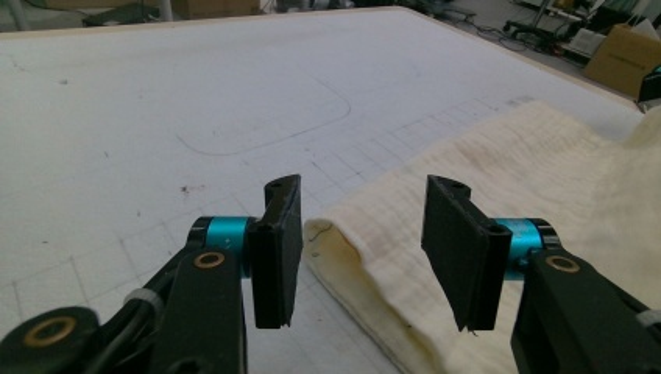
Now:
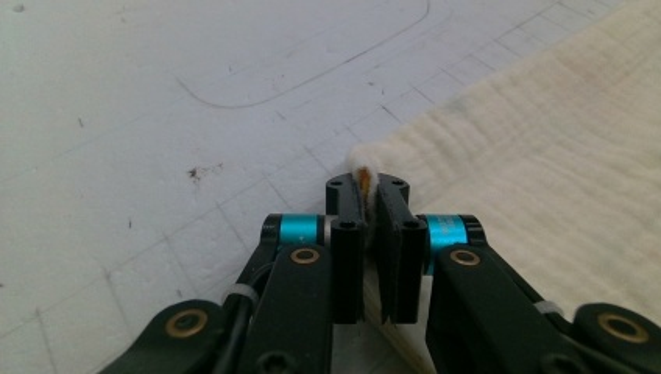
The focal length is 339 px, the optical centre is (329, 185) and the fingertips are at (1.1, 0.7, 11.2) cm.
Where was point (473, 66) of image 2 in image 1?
[373, 145]
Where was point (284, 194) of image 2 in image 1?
[244, 204]
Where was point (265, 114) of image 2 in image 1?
[235, 160]
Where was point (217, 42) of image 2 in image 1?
[206, 116]
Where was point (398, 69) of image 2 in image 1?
[325, 143]
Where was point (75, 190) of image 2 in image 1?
[101, 193]
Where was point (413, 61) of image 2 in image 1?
[335, 139]
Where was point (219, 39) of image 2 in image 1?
[207, 115]
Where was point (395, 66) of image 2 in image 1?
[323, 141]
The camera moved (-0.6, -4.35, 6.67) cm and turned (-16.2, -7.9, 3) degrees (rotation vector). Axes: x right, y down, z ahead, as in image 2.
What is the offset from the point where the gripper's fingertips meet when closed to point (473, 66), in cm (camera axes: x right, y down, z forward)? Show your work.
Same point in image 1: (373, 145)
Lens distortion: small
With the camera's turn undone = (373, 145) rotated by (16.2, 7.9, -3) degrees = (423, 35)
Parallax in x = 423 - 473 = -50 px
Pixels from centre = 423 - 329 = 94 px
Depth = (focal length · move right - pixels from centre · move ahead) / parallax = (339 · (-0.6) - 94 · 6.67) / (-50) = (-203.4 - 626.98) / (-50) = -830.38 / (-50) = 16.6 cm
Right of the camera = (x - centre x) · depth / focal length = (473 - 329) · 16.6 / 339 = 7.1 cm
Down from the camera = (y - centre y) · depth / focal length = (66 - 185) · 16.6 / 339 = -5.8 cm
Offset = (right, down, depth) - fingertips = (7.1, -5.8, 16.6) - (1.1, 0.7, 11.2) = (6.0, -6.5, 5.4) cm
Between the fingers? no
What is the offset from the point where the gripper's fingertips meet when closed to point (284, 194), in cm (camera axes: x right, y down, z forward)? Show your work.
Same point in image 1: (244, 204)
Lens distortion: small
With the camera's turn undone = (244, 204) rotated by (16.2, 7.9, -3) degrees = (290, 111)
Parallax in y = 111 - 194 = -83 px
Pixels from centre = 111 - 185 = -74 px
Depth = (focal length · move down - pixels from centre · move ahead) / parallax = (339 · (-4.35) - (-74) · 6.67) / (-83) = (-1474.65 - (-493.58)) / (-83) = -981.07 / (-83) = 11.8 cm
Right of the camera = (x - centre x) · depth / focal length = (284 - 329) · 11.8 / 339 = -1.6 cm
Down from the camera = (y - centre y) · depth / focal length = (194 - 185) · 11.8 / 339 = 0.3 cm
Offset = (right, down, depth) - fingertips = (-1.6, 0.3, 11.8) - (1.1, 0.7, 11.2) = (-2.7, -0.4, 0.6) cm
Between the fingers? maybe
